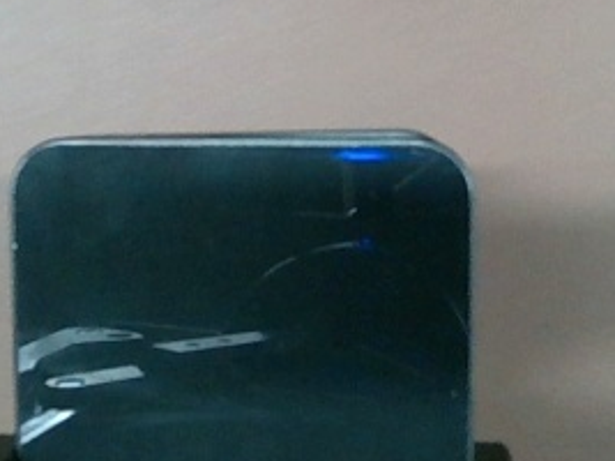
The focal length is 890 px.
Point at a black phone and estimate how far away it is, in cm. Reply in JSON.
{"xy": [243, 307], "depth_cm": 13.9}
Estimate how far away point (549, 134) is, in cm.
21.0
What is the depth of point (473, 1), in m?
0.209
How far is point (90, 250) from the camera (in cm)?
14.2
